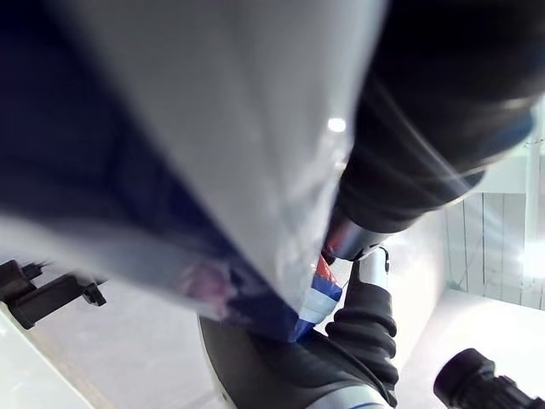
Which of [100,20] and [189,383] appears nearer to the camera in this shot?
[100,20]

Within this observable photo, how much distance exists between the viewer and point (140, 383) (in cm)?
54.2

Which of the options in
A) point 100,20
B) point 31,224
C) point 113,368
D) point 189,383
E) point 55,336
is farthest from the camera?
point 189,383

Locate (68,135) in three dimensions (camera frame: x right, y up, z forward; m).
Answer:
(-0.088, 0.031, 0.106)

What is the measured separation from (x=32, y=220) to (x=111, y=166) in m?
0.055

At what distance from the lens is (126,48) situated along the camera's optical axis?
0.313 ft

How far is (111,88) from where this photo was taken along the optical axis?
0.103 meters

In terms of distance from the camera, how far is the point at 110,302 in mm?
499

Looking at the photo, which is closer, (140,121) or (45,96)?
(45,96)

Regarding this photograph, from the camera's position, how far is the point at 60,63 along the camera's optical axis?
3.55 inches

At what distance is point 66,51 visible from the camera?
8.9 cm

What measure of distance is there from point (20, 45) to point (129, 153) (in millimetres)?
50

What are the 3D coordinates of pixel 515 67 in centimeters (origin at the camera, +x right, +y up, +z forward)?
(9.0, 5.5, 9.6)

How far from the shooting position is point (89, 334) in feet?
1.566

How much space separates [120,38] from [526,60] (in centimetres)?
14.9

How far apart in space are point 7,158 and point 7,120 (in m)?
0.019

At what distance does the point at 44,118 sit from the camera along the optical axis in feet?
0.324

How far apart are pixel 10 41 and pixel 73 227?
0.091m

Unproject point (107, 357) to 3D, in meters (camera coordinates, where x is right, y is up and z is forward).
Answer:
(-0.335, -0.285, 0.498)

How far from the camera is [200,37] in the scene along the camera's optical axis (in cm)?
10.0

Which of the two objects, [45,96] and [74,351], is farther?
[74,351]

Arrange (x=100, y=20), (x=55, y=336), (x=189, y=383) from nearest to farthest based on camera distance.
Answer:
(x=100, y=20) < (x=55, y=336) < (x=189, y=383)
